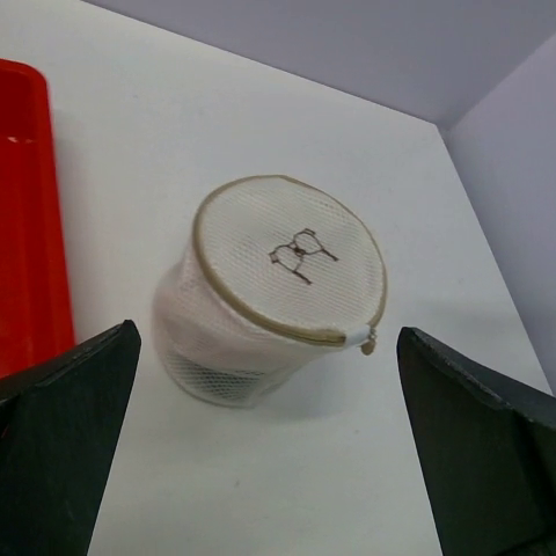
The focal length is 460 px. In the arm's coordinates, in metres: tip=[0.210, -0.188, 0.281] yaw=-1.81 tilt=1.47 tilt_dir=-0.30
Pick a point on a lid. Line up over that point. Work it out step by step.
Lid: at (283, 251)
Where the gripper would land: (93, 463)
Offset right in the picture ~ 0.075 m
Offset up in the picture ~ 0.138 m
Picture right, in the arm's axes = (cos(yaw), sin(yaw)) = (cos(-1.81), sin(-1.81)) = (-0.237, -0.972)
Picture up, in the arm's axes = (-sin(yaw), cos(yaw)) = (0.972, -0.237)
Move = offset right * picture right + offset up * picture up = 0.075 * (-0.237, -0.972) + 0.138 * (0.972, -0.237) = (0.116, -0.106) m
New position = tip + move = (0.210, -0.188) + (0.116, -0.106) = (0.326, -0.294) m
Distance to move = sqrt(0.116**2 + (-0.106)**2) = 0.157 m
Already lined up (within 0.02 m)? 0.157 >= 0.02, so no
